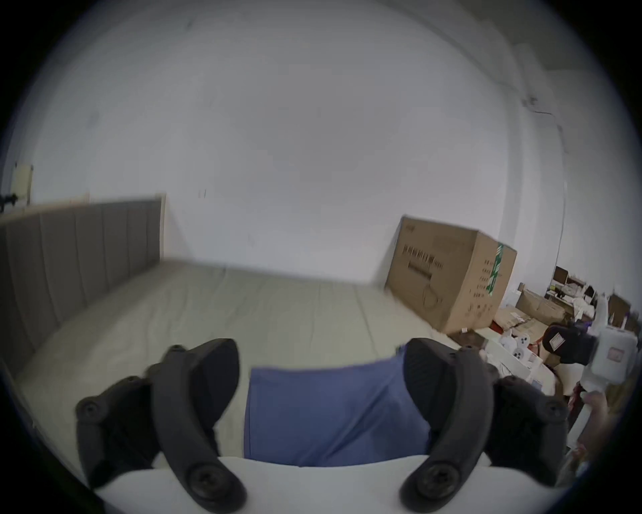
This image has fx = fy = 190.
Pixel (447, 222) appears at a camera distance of 1275mm.
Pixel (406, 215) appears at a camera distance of 1193mm.
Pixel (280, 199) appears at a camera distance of 1023mm.
